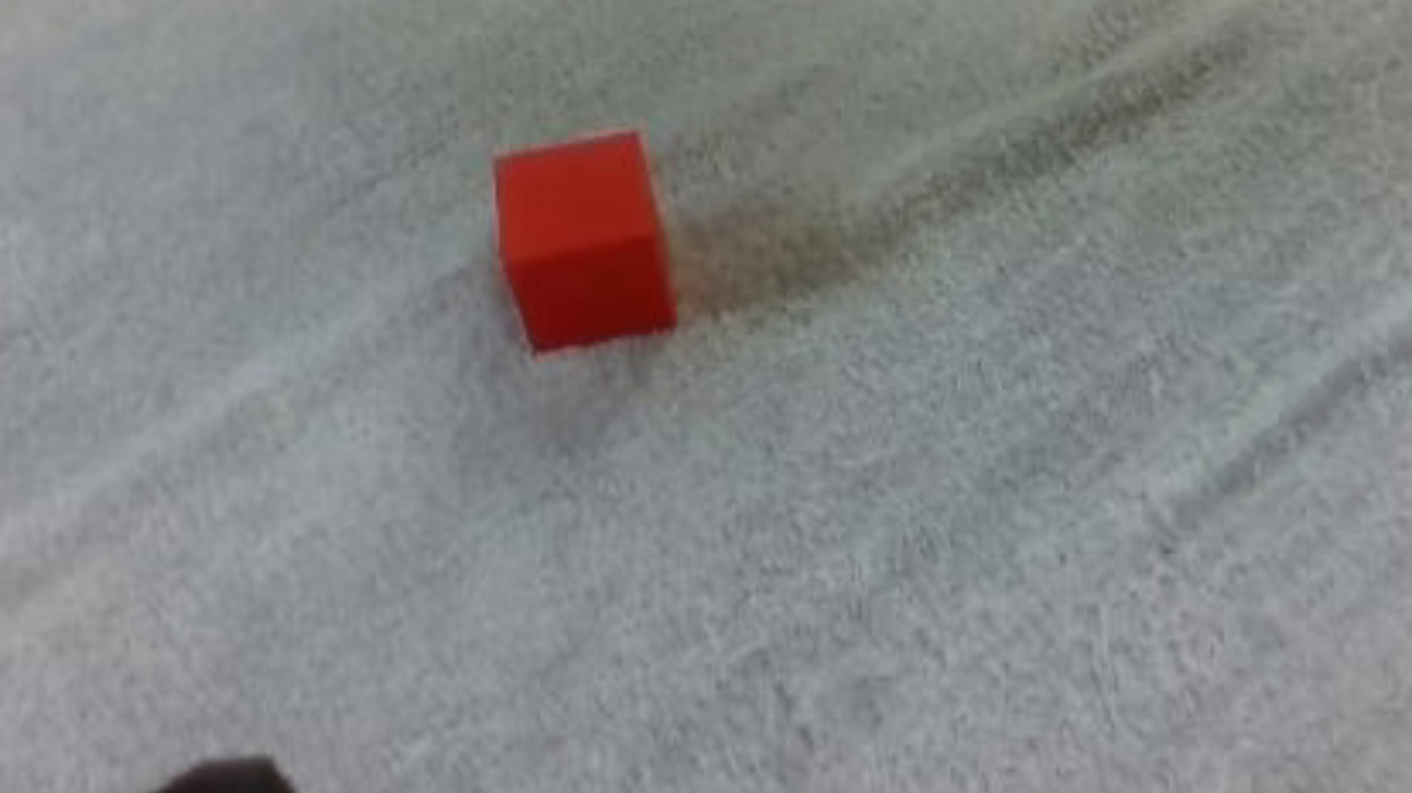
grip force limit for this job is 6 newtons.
<question>What's the red cube at (582, 240)'s width?</question>
<answer>Roughly 0.041 metres.</answer>
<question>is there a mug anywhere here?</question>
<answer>no, there's no mug in view.</answer>
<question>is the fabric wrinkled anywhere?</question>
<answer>yes, it has a few creases running across it.</answer>
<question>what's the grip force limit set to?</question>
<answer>it's set to 6 newtons.</answer>
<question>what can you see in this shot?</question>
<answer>there's a red cube on a greyish fuzzy cloth, plus a bit of something dark at the bottom edge.</answer>
